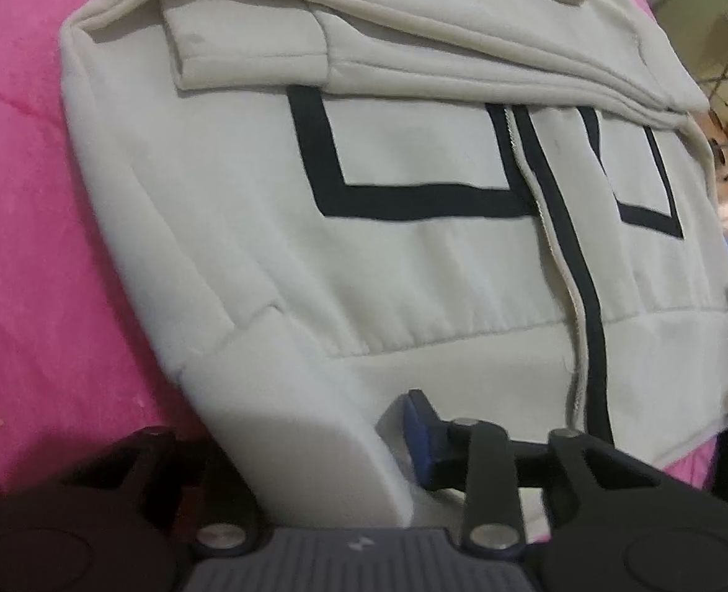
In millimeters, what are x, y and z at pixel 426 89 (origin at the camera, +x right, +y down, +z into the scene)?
(30, -96, 199)

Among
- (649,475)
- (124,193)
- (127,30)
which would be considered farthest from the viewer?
(127,30)

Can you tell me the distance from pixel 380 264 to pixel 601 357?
0.119 meters

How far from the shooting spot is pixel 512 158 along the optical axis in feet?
0.717

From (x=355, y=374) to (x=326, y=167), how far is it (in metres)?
0.080

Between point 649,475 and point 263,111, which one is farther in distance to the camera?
point 263,111

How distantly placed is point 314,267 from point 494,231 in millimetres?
87

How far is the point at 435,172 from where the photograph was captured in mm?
195

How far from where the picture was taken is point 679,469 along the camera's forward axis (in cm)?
23.8

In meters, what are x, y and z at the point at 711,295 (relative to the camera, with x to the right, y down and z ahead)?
(0.270, -0.001, 0.284)

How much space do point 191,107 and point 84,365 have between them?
0.333ft

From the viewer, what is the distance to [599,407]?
199 millimetres

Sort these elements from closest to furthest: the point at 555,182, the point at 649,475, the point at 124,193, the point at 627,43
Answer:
the point at 649,475
the point at 124,193
the point at 555,182
the point at 627,43

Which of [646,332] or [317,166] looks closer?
[317,166]

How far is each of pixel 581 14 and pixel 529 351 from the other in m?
0.285

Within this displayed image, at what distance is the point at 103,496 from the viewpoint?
0.211 feet

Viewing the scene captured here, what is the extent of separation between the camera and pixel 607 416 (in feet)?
0.657

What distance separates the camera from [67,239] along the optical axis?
13.2 cm

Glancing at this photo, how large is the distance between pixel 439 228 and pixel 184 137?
108 mm

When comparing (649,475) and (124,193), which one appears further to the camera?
(124,193)

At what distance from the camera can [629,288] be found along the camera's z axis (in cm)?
22.3

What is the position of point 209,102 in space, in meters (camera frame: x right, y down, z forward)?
(-0.059, -0.075, 0.160)

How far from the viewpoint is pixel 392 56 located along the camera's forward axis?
0.190 meters
